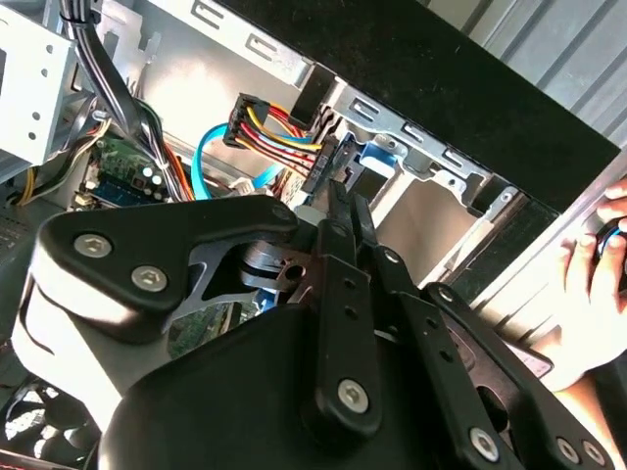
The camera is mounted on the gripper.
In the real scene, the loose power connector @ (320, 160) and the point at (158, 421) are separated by 11.9 cm, point to point.
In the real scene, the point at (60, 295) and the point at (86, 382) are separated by 1.6 cm, point to point.
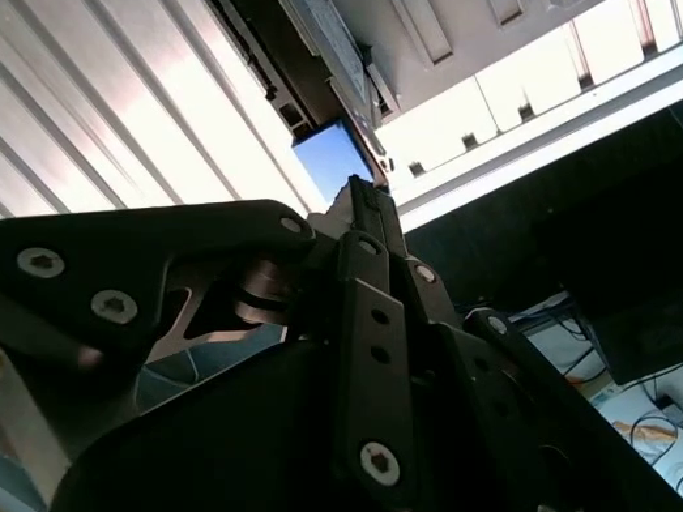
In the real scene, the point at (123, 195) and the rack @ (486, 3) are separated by 27.2 cm, point to point.
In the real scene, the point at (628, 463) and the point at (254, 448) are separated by 6.3 cm, point to point.
